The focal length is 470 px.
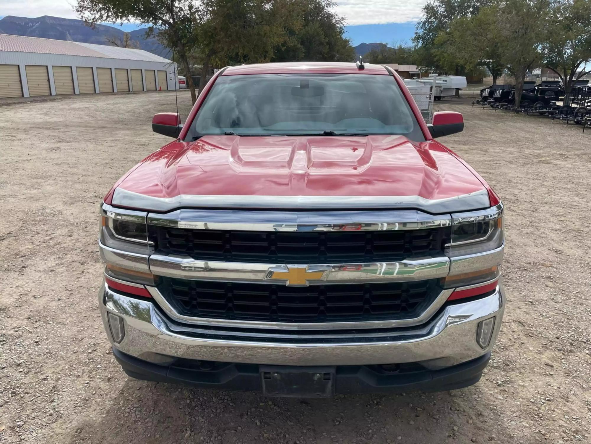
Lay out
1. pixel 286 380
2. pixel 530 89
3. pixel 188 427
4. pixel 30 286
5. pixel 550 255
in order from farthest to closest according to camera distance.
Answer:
pixel 530 89 → pixel 550 255 → pixel 30 286 → pixel 188 427 → pixel 286 380

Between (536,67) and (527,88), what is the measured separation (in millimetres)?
2613

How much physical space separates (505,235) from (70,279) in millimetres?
4845

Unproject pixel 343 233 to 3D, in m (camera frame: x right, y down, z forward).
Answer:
(0.21, 0.05, 2.00)

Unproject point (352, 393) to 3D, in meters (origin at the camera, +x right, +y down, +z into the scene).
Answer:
(0.26, 0.78, 2.13)

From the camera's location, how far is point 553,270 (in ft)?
15.0

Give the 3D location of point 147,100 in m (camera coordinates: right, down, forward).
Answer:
(-10.62, -8.73, 33.47)

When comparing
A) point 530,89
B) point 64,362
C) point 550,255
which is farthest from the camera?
point 530,89

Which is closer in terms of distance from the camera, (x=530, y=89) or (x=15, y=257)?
(x=15, y=257)

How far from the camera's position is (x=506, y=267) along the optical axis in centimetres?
464

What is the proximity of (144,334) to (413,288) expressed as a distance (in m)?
1.25

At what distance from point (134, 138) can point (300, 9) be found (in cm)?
1391

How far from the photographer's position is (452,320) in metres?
2.09

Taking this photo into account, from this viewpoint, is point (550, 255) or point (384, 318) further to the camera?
point (550, 255)

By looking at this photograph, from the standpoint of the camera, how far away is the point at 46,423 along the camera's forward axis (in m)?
2.54

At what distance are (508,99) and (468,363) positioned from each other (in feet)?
100

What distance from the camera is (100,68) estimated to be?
4925 centimetres

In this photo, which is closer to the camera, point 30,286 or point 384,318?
point 384,318

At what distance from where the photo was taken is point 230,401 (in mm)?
2713

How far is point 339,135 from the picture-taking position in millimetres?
3191

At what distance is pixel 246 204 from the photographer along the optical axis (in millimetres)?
2010

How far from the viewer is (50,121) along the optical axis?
1970 centimetres

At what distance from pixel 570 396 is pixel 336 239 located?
188 centimetres
